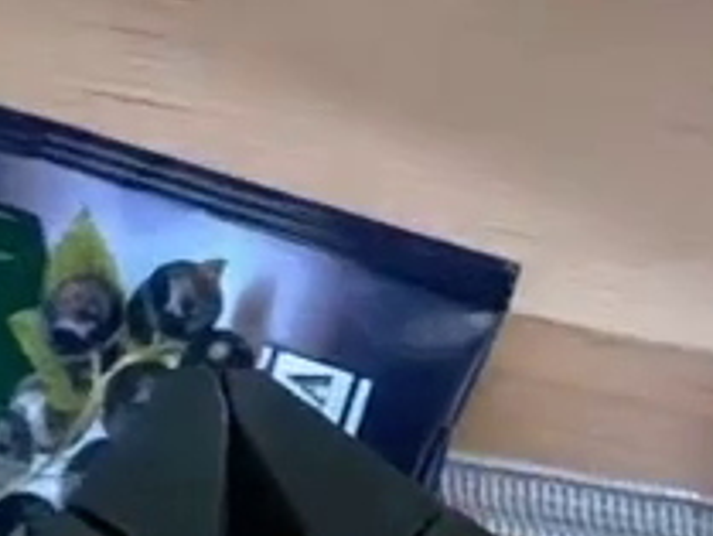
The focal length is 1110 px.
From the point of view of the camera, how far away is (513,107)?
0.123 m

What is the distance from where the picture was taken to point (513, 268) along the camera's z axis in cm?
12.1

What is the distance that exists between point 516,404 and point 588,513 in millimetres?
13

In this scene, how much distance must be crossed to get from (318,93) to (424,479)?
43 millimetres

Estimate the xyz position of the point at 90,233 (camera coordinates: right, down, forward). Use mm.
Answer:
(-30, -4, 121)

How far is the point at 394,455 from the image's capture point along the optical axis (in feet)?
0.387

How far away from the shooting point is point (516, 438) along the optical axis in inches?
4.71

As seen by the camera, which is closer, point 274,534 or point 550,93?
point 274,534

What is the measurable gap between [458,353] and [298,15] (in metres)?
0.041

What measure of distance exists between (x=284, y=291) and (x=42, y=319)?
2.7cm

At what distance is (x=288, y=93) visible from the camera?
12.4cm

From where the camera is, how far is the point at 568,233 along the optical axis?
0.122 metres

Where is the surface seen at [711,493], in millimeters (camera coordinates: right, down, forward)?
(34, 22, 119)

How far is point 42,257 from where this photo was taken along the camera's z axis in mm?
120

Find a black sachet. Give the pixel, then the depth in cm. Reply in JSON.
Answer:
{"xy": [46, 407], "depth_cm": 11.7}

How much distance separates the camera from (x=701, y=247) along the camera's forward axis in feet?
0.399

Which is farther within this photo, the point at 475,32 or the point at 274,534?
the point at 475,32
